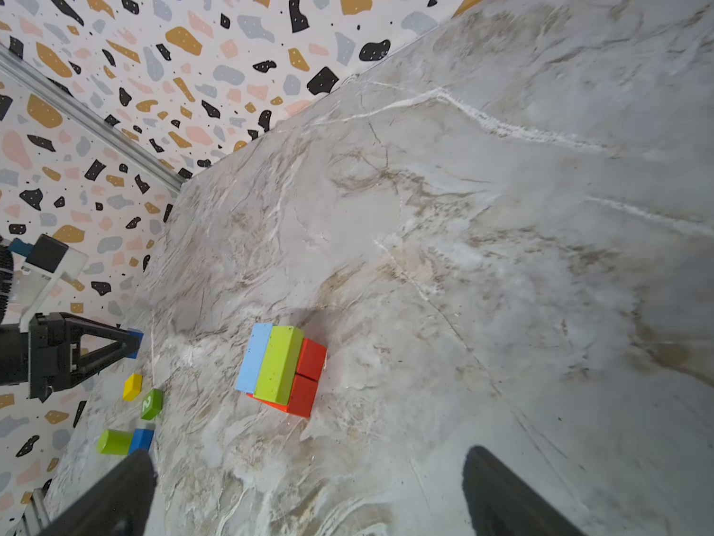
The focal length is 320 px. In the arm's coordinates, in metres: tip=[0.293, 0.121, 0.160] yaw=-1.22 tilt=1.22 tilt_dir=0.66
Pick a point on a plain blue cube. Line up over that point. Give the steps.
Plain blue cube: at (248, 376)
Going straight down, the gripper lands at: (467, 499)
Gap right in the image ~ -0.150 m
Gap up in the image ~ 0.093 m
Image right, in the arm's axes = (cos(yaw), sin(yaw)) = (cos(-1.22), sin(-1.22)) = (0.344, -0.939)
Image up, in the arm's axes = (-sin(yaw), cos(yaw)) = (0.939, 0.344)
Move = gap right * image right + gap up * image up = -0.150 * (0.344, -0.939) + 0.093 * (0.939, 0.344) = (0.036, 0.173) m
Target = tip + move = (0.293, 0.121) + (0.036, 0.173) = (0.329, 0.294) m
Length of the move = sqrt(0.036**2 + 0.173**2) = 0.177 m
Lined up to begin with (within 0.02 m)? 0.177 >= 0.02, so no
